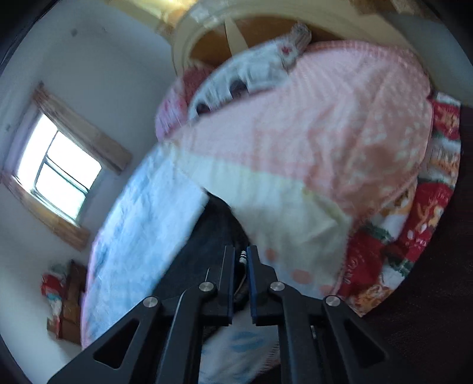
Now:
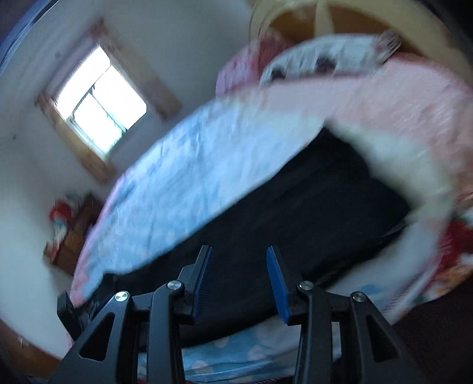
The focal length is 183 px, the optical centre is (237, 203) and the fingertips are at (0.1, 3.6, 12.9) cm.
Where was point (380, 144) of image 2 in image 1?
[261, 190]
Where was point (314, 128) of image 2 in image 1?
[221, 174]
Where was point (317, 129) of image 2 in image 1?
[222, 176]
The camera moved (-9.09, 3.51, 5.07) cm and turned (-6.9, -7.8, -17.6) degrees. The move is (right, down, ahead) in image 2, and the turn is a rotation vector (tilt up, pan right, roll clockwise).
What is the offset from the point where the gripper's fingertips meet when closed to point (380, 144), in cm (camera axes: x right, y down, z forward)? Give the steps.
In image 1: (261, 190)
Lens distortion: too large to triangulate
Depth by eye ≈ 14.1 cm
Right of the camera ≈ 15.0 cm
Down from the camera ≈ -6.2 cm
Offset = (right, down, depth) - fingertips = (15.0, -6.2, 14.1) - (0.1, 3.6, 12.9) = (14.9, -9.8, 1.2) cm
Between the fingers? no
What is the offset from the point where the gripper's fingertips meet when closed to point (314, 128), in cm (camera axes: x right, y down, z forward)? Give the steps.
In image 1: (221, 174)
Lens distortion: too large to triangulate
Depth by eye ≈ 25.4 cm
Right of the camera ≈ 12.1 cm
Down from the camera ≈ -12.0 cm
Offset = (right, down, depth) - fingertips = (12.1, -12.0, 25.4) - (0.1, 3.6, 12.9) = (12.0, -15.6, 12.5) cm
Between the fingers? no
